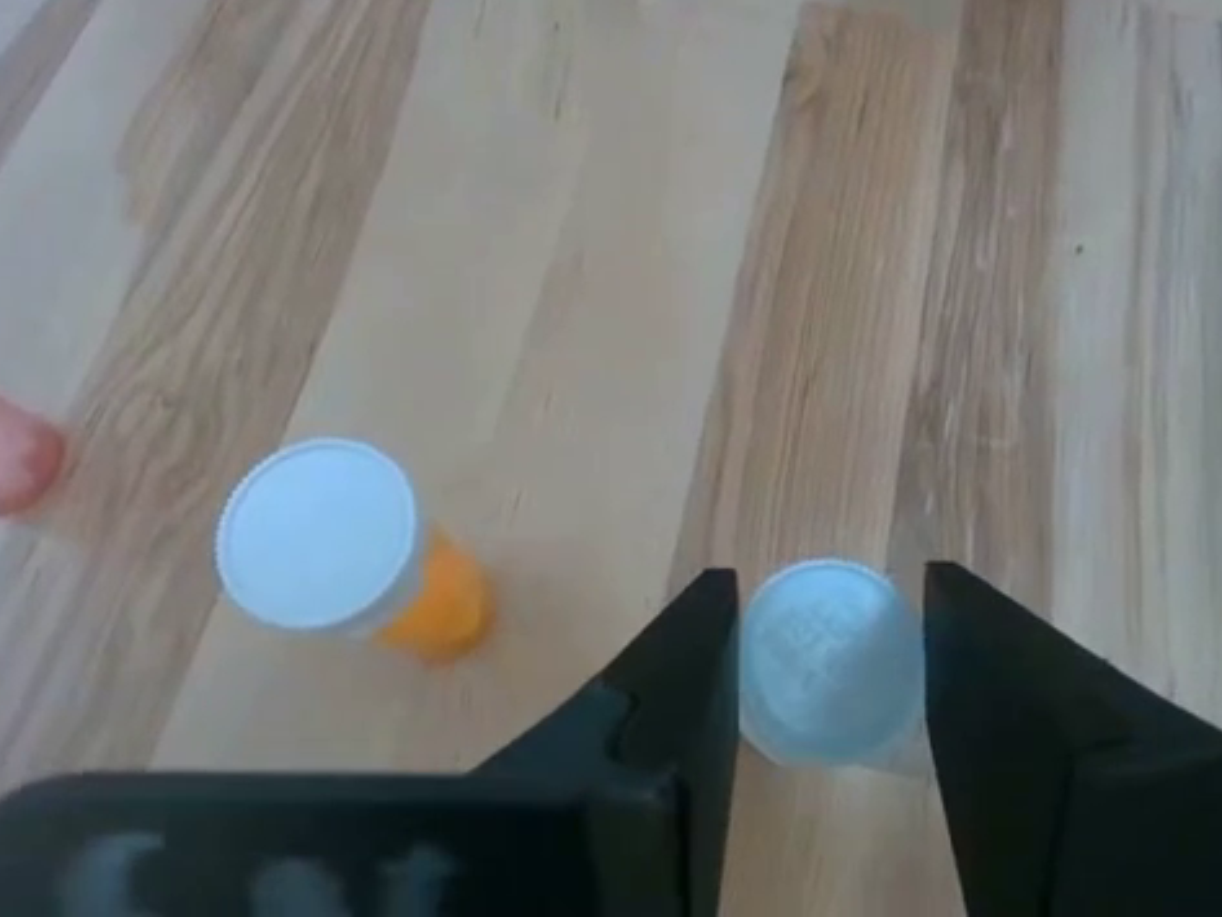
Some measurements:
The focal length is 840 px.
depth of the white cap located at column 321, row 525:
4.3 inches
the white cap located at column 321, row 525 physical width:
1.0 inches
